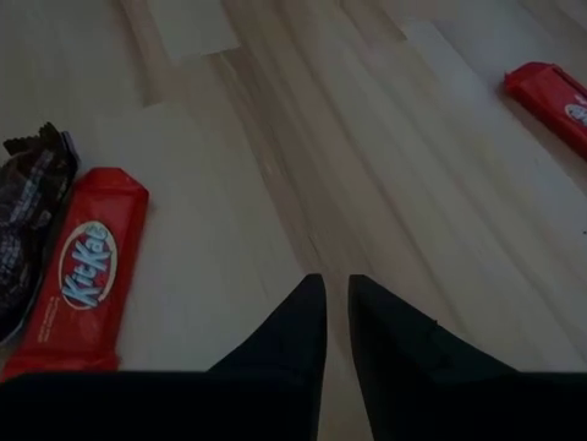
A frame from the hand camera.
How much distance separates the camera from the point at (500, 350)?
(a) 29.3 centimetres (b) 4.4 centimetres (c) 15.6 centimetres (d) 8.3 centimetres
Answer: c
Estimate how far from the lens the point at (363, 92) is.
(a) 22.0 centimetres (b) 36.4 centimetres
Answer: a
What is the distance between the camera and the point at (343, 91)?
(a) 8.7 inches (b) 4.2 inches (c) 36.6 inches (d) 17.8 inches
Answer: a
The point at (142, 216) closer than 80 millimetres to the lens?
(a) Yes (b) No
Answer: b
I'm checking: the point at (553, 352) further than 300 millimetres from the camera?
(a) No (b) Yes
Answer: a
